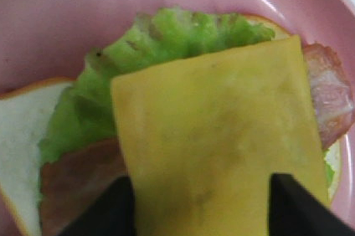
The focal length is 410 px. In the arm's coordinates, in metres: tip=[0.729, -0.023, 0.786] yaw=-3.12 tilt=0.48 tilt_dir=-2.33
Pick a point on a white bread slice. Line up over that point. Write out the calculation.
White bread slice: pixel (3, 123)
Where the gripper would land: (194, 199)
Error right in the image ~ -0.055 m
Error up in the image ~ 0.021 m
Image right, in the arm's axes = (cos(yaw), sin(yaw)) = (cos(-3.12), sin(-3.12)) = (-1.000, -0.022)
Image up, in the arm's axes = (-sin(yaw), cos(yaw)) = (0.022, -1.000)
Move = error right * image right + error up * image up = -0.055 * (-1.000, -0.022) + 0.021 * (0.022, -1.000) = (0.055, -0.020) m
Goal = tip + move = (0.729, -0.023) + (0.055, -0.020) = (0.784, -0.043) m
Distance to move = sqrt(0.055**2 + (-0.020)**2) = 0.059 m
Lined up before the move (within 0.02 m)? 0.059 >= 0.02, so no
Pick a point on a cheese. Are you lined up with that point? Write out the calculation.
Cheese: pixel (212, 164)
Where the gripper would land: (194, 199)
Error right in the image ~ 0.006 m
Error up in the image ~ 0.010 m
Image right, in the arm's axes = (cos(yaw), sin(yaw)) = (cos(-3.12), sin(-3.12)) = (-1.000, -0.022)
Image up, in the arm's axes = (-sin(yaw), cos(yaw)) = (0.022, -1.000)
Move = error right * image right + error up * image up = 0.006 * (-1.000, -0.022) + 0.010 * (0.022, -1.000) = (-0.006, -0.010) m
Goal = tip + move = (0.729, -0.023) + (-0.006, -0.010) = (0.723, -0.033) m
Distance to move = sqrt((-0.006)**2 + (-0.010)**2) = 0.012 m
Lined up (within 0.02 m)? 0.012 < 0.02, so yes
